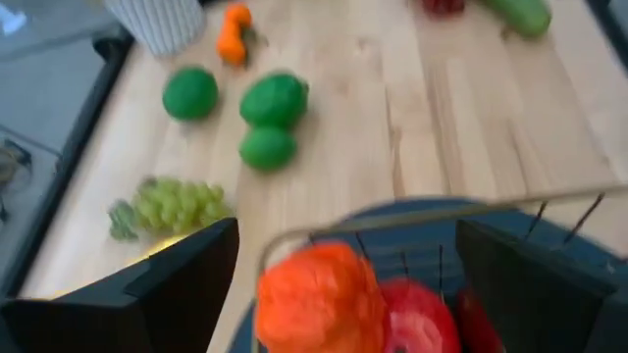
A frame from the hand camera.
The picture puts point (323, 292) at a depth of 16 centimetres.
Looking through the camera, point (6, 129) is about 246 centimetres away.
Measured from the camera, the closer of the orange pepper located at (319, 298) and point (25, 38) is the orange pepper located at (319, 298).
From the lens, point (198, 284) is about 8 centimetres away.
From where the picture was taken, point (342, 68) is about 44 centimetres away.
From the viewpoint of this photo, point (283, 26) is 52 centimetres away.
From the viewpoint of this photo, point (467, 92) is 36 centimetres away.
